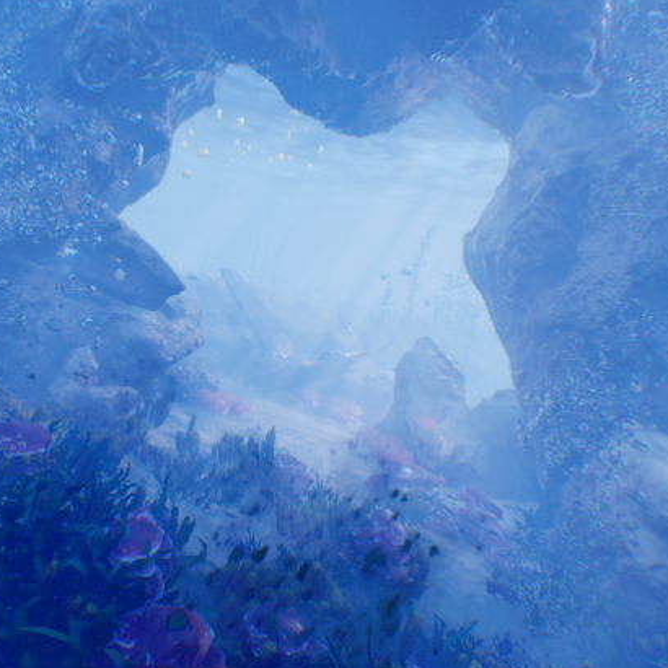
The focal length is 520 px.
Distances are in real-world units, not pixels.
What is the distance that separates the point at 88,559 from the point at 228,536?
13.3 feet

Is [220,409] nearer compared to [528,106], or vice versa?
[528,106]

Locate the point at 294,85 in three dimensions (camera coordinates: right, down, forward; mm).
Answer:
(-1191, -7049, 14197)

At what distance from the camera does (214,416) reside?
15.9 m

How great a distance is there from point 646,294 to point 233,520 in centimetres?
962

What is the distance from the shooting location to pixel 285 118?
1120 inches

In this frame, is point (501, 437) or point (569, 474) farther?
point (501, 437)

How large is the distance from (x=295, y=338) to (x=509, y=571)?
703 inches

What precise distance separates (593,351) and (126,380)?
35.6 feet

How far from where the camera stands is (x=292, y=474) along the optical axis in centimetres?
1184

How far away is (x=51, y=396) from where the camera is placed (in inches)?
414

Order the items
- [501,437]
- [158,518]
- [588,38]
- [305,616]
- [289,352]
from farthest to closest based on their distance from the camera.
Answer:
[289,352] → [501,437] → [588,38] → [305,616] → [158,518]

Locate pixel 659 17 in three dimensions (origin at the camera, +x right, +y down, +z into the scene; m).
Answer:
(6.63, -6.65, 11.43)

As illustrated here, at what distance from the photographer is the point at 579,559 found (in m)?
11.6

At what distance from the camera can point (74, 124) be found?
11370 millimetres

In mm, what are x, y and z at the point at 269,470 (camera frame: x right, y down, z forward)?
(-1537, 3000, 11857)

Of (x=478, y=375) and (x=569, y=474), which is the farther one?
(x=478, y=375)

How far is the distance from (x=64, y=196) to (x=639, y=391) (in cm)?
1354

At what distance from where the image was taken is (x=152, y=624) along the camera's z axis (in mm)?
5051

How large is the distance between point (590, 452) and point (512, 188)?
23.0 ft

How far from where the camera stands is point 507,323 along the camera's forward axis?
1538 cm

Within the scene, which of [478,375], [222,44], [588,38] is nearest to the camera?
[588,38]

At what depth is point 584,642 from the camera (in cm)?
976
